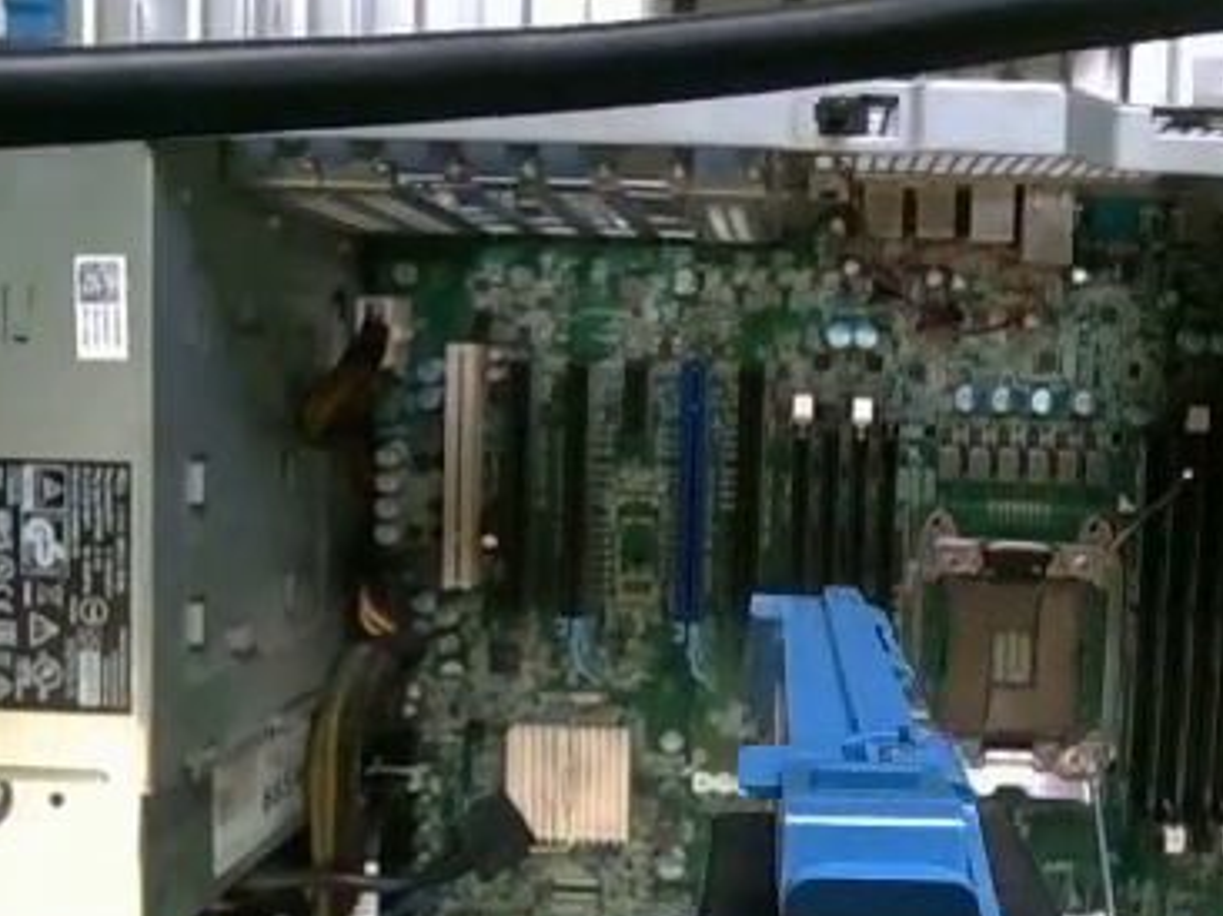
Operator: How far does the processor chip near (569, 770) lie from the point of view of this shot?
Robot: 47.6 cm
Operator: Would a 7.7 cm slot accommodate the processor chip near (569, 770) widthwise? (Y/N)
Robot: Y
